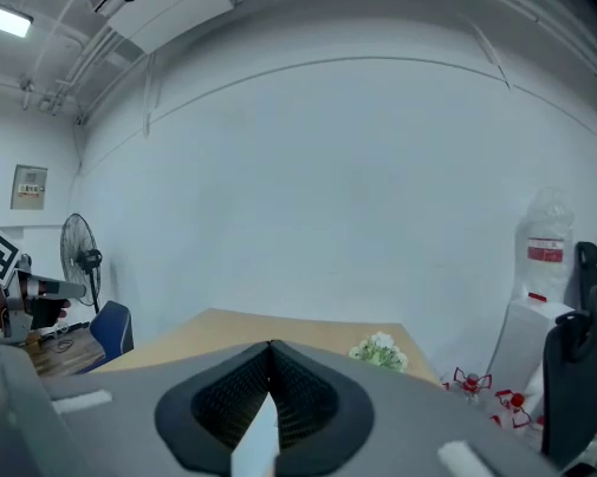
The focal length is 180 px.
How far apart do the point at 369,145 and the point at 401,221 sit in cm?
39.3

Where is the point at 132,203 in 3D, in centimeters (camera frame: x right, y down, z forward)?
(-135.7, -32.9, 111.8)

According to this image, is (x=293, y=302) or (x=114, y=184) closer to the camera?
(x=293, y=302)

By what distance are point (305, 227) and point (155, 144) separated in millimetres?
1396

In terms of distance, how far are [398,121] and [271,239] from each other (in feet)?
2.969

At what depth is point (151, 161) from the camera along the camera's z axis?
109.6 centimetres

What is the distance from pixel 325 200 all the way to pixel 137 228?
1.414 m

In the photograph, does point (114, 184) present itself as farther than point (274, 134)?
Yes

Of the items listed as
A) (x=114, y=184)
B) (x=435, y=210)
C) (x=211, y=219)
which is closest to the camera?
(x=435, y=210)

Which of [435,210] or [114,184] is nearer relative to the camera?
[435,210]

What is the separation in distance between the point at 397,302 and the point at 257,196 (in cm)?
86.8

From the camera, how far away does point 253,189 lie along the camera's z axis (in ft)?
3.017

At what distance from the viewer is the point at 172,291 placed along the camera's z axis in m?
0.995

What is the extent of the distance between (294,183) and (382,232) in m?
0.473

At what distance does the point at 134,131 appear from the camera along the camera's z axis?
3.886 ft

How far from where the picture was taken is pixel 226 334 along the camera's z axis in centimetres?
67.0

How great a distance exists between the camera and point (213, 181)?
0.971m

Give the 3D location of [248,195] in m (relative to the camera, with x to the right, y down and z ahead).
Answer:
(-0.260, -0.234, 0.922)

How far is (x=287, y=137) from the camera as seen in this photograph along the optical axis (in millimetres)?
903

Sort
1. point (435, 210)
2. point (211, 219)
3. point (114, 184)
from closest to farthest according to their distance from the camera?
point (435, 210)
point (211, 219)
point (114, 184)

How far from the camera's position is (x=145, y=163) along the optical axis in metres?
1.111

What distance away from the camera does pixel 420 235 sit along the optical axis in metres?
0.767

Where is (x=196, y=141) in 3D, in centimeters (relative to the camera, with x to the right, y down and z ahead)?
(-65.6, -67.3, 101.6)
